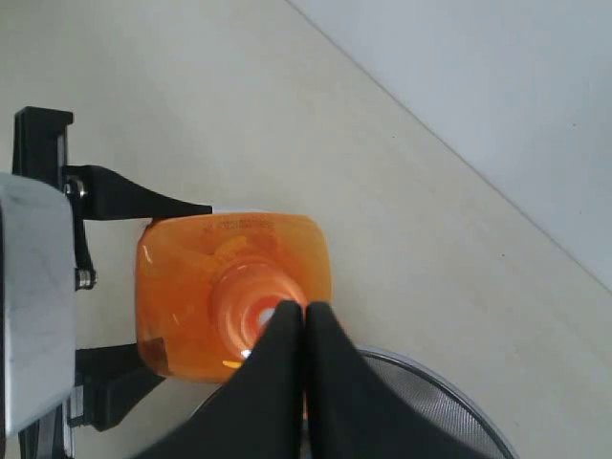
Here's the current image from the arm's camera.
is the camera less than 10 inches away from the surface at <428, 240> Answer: no
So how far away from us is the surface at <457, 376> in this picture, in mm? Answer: ~358 millimeters
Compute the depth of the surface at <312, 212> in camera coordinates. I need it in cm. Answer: ~44.5 centimeters
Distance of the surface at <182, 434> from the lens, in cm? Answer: ~6.4 centimeters
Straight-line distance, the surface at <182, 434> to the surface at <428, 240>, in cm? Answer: ~38.7 centimeters
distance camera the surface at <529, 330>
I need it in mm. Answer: ~381 millimeters
